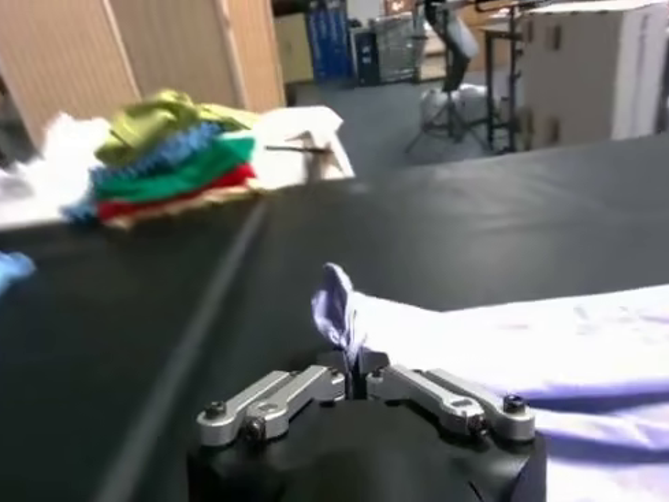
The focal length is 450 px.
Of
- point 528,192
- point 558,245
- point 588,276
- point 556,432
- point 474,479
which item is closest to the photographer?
point 474,479

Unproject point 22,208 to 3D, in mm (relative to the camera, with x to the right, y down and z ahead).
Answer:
(-533, -72, 759)

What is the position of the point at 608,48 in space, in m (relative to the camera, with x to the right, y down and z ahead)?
(0.718, -0.530, 1.170)

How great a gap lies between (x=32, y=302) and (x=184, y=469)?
0.313 meters

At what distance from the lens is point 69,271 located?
50.4cm

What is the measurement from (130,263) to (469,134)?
3.231m

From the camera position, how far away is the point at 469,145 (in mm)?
3134

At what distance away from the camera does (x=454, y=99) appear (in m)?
3.484

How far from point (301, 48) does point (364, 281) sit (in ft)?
23.735

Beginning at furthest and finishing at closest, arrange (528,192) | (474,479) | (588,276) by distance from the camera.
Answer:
(528,192), (588,276), (474,479)

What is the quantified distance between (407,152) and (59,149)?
2650 mm

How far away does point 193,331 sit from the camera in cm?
36.1

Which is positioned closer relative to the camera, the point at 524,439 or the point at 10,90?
the point at 524,439

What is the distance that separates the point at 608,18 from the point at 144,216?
1.227 meters

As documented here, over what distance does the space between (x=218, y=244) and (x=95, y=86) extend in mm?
1841

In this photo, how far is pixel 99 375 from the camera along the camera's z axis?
1.089ft

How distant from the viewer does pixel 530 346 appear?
27.8 cm

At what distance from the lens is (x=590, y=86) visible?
1291mm

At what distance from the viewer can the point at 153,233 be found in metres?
0.559

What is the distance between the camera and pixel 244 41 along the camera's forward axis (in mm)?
2003

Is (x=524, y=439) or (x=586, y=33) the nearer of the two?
(x=524, y=439)

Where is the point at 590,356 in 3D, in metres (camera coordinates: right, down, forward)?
(0.147, 0.061, 0.258)

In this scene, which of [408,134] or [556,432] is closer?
[556,432]
